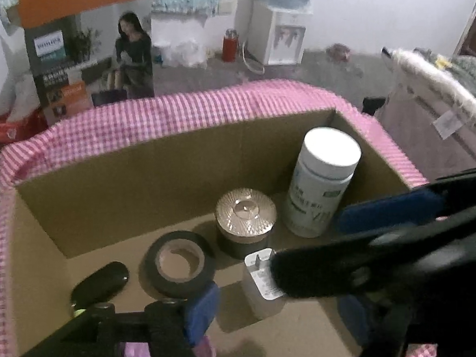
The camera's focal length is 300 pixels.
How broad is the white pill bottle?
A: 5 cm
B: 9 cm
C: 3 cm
A
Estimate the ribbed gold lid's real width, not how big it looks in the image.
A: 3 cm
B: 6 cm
B
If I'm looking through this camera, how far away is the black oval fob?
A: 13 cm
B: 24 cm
B
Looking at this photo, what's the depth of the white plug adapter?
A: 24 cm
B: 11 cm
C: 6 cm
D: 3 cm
A
